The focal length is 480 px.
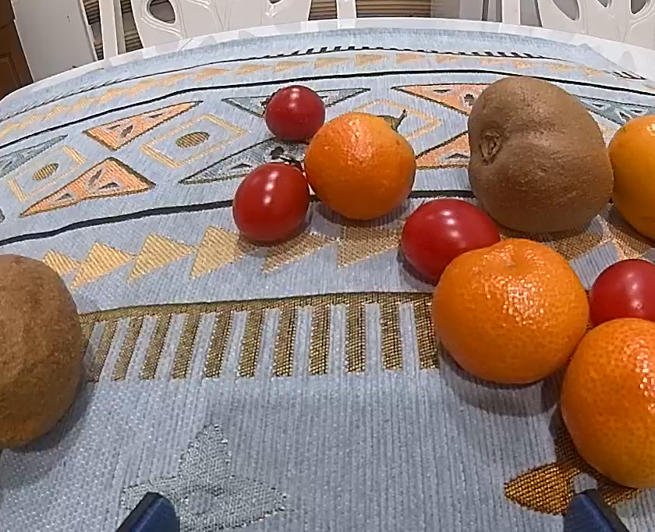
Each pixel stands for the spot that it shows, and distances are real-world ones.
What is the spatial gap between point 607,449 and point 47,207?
0.27 m

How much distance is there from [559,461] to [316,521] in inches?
2.53

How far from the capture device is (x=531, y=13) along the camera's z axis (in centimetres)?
55.7

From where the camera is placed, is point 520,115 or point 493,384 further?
point 520,115

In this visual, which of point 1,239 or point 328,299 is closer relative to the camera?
point 328,299

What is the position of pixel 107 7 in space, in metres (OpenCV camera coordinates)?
(-0.328, -0.401, 0.592)

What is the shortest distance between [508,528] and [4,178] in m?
0.34

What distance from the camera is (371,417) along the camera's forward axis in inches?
4.78

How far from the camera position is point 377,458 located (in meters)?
0.11

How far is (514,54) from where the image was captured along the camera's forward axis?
0.34 meters

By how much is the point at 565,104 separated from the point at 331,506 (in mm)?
153

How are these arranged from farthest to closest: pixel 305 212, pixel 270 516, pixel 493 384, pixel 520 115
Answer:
pixel 305 212 > pixel 520 115 > pixel 493 384 > pixel 270 516

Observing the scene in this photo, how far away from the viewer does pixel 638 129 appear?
157mm

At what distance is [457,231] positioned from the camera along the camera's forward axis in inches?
5.71

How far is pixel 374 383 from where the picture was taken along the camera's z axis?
12.9 cm

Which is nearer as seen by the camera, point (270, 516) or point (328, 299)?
point (270, 516)

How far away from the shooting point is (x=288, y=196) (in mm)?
170

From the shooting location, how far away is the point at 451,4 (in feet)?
3.58

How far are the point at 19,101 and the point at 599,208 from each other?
1.854ft

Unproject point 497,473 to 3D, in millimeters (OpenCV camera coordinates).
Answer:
(42, 50, 106)

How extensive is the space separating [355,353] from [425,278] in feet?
0.13

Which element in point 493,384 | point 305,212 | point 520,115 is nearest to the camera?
point 493,384

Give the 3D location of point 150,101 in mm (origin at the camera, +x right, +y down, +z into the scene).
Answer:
(-121, -116, 302)
